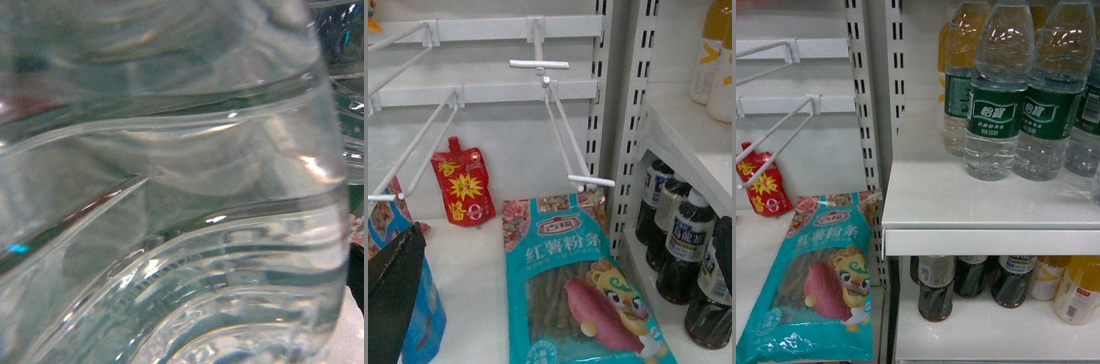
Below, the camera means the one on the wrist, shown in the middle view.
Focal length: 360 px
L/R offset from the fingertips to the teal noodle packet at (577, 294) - right 5.0 centimeters
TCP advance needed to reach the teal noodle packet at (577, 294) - 24.8 centimeters
